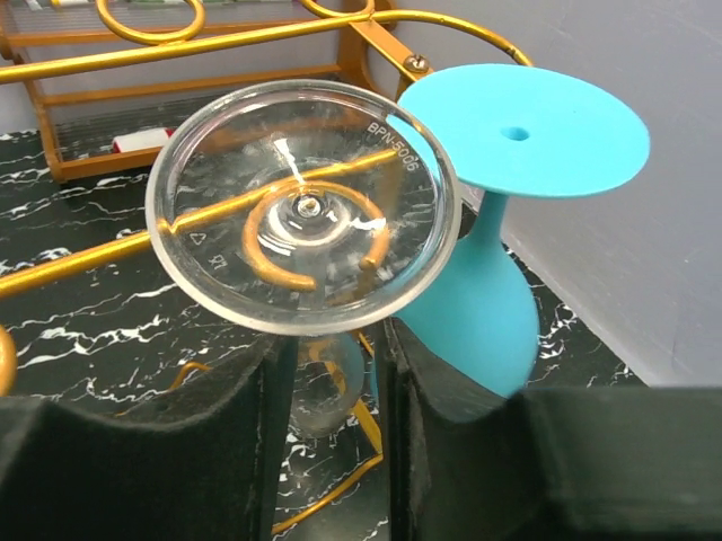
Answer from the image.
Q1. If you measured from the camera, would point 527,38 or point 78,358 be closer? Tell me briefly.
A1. Point 78,358 is the nearer one.

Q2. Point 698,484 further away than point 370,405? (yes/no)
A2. No.

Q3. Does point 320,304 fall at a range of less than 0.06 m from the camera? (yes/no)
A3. No.

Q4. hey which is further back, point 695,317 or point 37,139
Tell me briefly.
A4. My answer is point 37,139.

